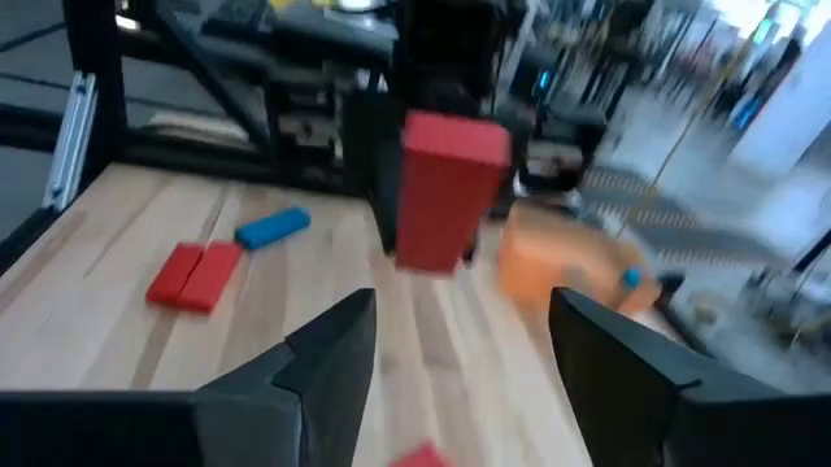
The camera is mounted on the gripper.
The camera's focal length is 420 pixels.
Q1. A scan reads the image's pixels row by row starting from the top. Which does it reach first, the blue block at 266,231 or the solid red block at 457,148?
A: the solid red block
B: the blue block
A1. A

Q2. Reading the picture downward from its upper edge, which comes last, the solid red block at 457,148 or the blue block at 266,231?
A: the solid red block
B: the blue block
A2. B

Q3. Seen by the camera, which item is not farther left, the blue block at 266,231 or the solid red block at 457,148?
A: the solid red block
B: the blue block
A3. A

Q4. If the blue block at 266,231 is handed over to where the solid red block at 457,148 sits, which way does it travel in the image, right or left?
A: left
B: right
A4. B

